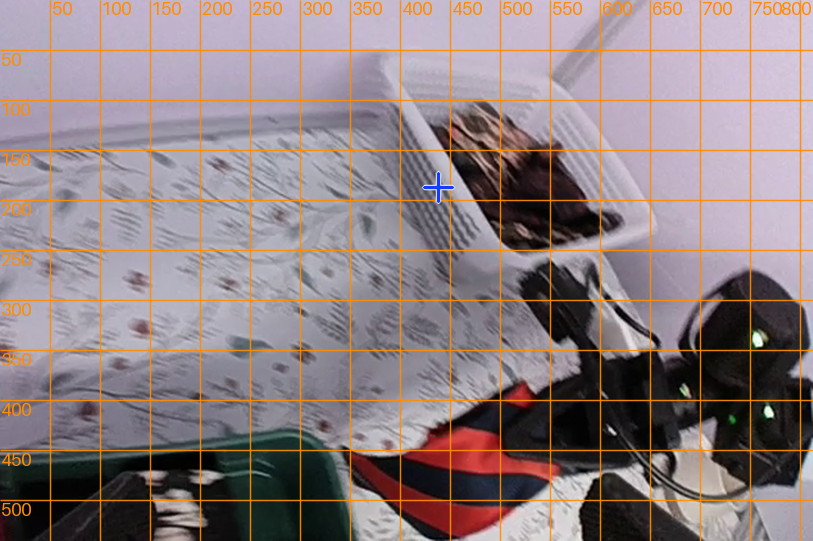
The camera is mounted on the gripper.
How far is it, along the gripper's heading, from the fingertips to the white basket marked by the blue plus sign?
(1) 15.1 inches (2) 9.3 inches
1

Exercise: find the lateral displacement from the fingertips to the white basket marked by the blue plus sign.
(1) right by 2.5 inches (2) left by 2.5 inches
1

